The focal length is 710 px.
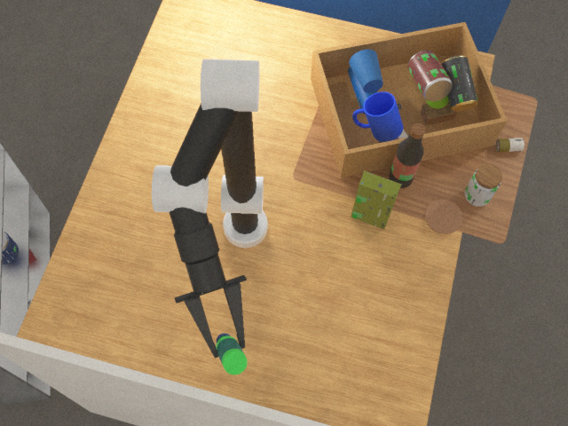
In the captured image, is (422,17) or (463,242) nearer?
(422,17)

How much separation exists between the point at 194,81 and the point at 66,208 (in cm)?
99.1

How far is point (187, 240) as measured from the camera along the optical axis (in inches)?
47.38

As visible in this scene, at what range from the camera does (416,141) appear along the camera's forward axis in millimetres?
1565

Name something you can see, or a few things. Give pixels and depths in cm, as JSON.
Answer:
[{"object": "can", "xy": [429, 75], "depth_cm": 168.1}, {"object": "bottle", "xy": [408, 157], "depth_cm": 161.1}]

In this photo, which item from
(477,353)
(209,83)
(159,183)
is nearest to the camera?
(209,83)

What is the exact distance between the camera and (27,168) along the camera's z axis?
2.67 metres

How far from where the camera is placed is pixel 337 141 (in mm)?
1696

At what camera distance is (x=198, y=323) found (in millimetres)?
1243

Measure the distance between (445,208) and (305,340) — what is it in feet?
1.55

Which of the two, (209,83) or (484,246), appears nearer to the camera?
(209,83)

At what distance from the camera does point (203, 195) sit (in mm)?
1187

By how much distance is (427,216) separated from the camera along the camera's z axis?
5.609 ft

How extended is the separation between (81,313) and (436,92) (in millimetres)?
975

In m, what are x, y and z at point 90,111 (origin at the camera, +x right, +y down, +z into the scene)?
(-0.755, -0.398, 2.778)

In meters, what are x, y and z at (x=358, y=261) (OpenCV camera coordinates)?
(0.176, 0.113, 1.665)

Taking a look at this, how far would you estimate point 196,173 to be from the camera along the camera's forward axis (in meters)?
1.17

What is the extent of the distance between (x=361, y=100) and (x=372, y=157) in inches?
6.32
